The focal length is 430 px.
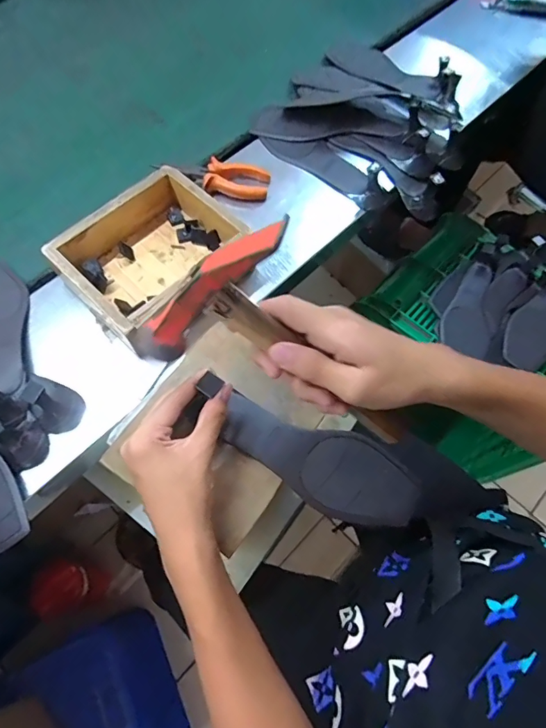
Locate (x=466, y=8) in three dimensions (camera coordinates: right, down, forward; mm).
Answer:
(333, -611, 747)

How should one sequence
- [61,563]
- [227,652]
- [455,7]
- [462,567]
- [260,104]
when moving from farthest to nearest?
[61,563] → [455,7] → [260,104] → [462,567] → [227,652]

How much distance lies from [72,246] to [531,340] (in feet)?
2.361

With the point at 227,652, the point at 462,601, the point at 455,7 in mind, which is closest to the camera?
the point at 227,652

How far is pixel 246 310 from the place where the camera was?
0.281 metres

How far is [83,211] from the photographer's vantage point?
62.3 centimetres

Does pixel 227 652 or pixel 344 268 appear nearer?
pixel 227 652

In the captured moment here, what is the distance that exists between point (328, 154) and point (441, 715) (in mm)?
607

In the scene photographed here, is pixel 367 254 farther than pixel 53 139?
Yes

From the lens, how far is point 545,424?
35.5 cm

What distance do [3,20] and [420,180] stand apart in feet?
2.546

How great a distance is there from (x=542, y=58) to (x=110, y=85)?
699 mm

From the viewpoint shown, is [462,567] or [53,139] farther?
[53,139]

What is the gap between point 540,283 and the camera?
2.522ft

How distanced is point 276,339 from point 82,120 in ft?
1.957

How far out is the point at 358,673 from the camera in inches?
15.77

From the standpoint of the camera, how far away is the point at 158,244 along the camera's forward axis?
526 millimetres

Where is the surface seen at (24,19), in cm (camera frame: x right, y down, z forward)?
(-43.8, -60.8, 76.5)

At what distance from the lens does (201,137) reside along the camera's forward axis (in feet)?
2.150

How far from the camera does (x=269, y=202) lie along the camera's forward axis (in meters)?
0.578

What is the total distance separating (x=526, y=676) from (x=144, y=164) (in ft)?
2.320

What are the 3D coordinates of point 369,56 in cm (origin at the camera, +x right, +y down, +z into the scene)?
(15.1, -48.3, 68.3)

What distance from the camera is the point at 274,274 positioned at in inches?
20.82
